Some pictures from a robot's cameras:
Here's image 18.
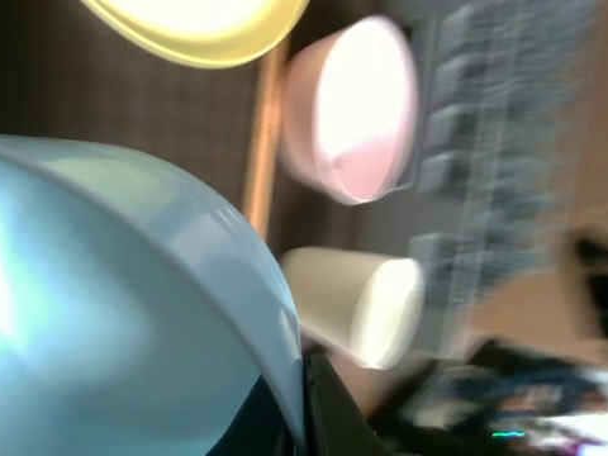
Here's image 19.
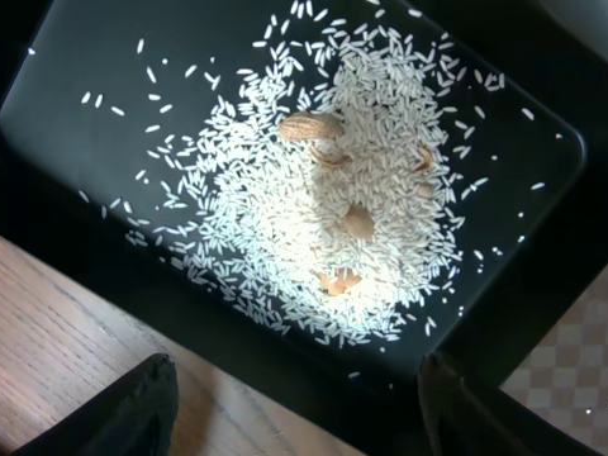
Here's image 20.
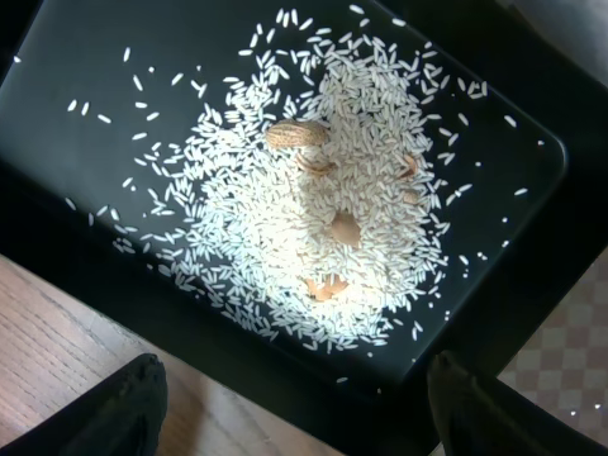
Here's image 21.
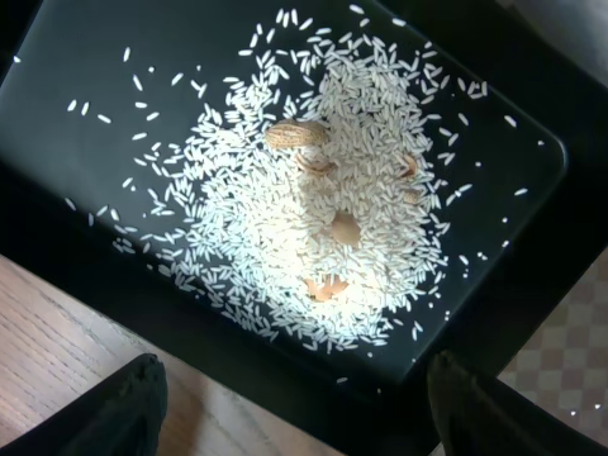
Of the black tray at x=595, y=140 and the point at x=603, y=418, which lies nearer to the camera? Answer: black tray at x=595, y=140
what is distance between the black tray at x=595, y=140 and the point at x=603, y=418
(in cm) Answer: 16.0
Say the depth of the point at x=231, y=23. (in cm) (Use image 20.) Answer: 18.5
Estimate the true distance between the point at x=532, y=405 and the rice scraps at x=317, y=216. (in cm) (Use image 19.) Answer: 16.2
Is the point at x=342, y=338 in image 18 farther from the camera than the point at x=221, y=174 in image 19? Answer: Yes.
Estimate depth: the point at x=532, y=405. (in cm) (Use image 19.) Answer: 22.8
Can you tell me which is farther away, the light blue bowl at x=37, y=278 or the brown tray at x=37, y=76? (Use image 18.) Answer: brown tray
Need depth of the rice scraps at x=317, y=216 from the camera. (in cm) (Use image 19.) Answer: 19.8
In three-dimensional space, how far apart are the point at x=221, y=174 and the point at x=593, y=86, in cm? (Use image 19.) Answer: 16.3
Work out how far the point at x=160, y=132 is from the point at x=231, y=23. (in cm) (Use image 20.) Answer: 6.0
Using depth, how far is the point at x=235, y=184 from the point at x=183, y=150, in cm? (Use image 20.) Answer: 3.0
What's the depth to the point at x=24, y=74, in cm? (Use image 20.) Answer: 18.8
